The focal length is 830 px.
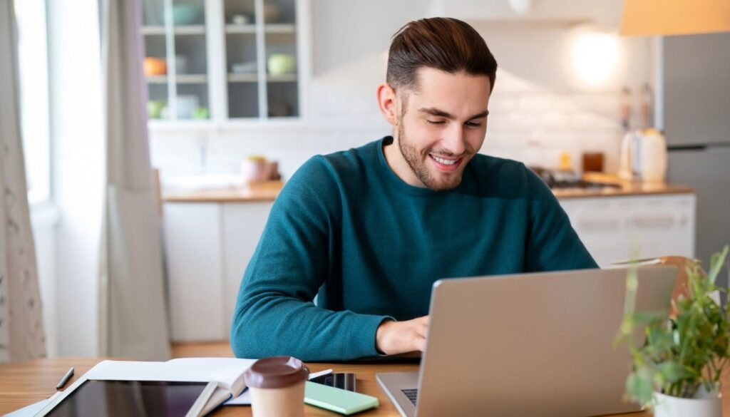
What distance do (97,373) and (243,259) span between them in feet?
9.06

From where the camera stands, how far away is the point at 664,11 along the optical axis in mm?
1851

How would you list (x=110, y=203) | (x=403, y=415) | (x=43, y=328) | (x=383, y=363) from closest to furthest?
(x=403, y=415)
(x=383, y=363)
(x=43, y=328)
(x=110, y=203)

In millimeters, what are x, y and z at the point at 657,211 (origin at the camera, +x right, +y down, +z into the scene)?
(1424, 14, 4023)

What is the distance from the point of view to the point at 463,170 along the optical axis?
173 cm

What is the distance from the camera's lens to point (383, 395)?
1296 mm

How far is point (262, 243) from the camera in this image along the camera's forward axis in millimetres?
1645

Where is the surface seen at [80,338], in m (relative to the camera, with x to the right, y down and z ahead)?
(-1.22, 0.56, 3.54)

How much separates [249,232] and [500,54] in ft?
5.64

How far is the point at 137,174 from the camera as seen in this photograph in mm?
3596

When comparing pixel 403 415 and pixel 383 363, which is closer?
pixel 403 415

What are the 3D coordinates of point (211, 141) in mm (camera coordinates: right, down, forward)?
(-861, -375, 4633)

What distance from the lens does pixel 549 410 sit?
116 centimetres

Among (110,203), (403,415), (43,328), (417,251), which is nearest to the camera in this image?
(403,415)

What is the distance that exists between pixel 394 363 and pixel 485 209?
1.54 feet

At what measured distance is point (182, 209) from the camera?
13.3 feet

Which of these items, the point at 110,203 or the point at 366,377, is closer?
the point at 366,377

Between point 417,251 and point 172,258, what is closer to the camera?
point 417,251

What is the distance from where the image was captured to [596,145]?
471cm

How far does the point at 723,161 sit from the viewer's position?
14.1ft

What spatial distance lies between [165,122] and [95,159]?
38.9 inches

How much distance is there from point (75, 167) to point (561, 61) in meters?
2.66

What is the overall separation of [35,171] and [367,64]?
1940 millimetres
